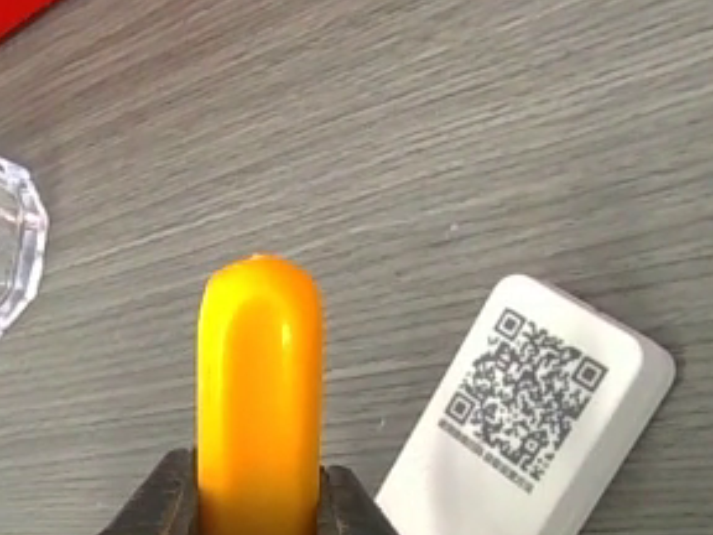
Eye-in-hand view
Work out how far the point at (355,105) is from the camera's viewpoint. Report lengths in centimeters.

around 25.7 centimeters

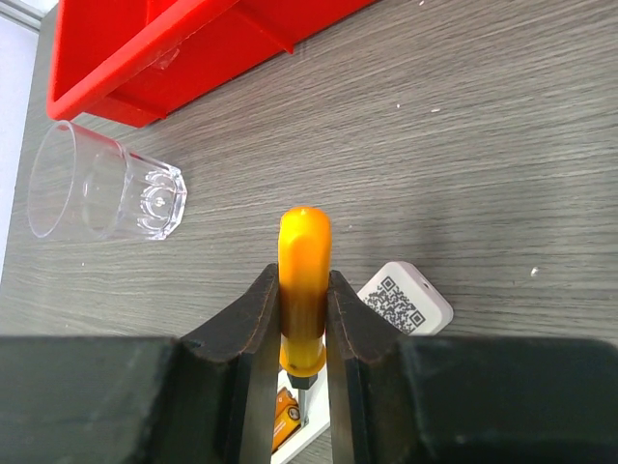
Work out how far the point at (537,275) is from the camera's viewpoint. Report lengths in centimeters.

around 15.3 centimeters

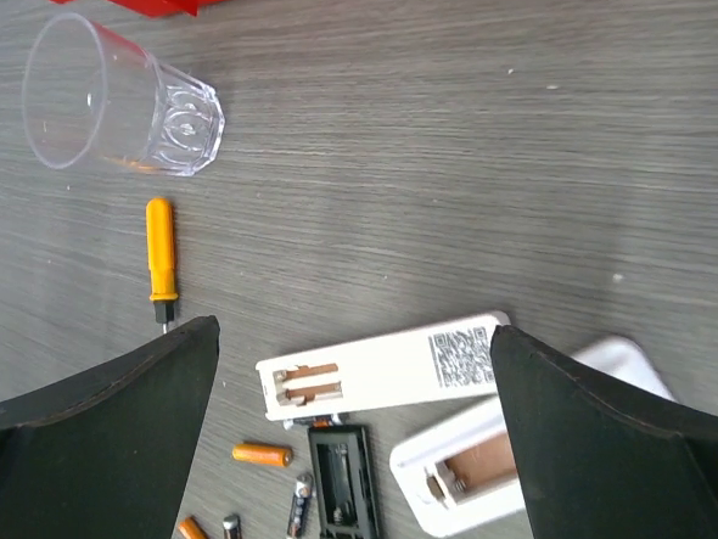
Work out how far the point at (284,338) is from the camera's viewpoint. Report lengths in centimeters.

around 29.8 centimeters

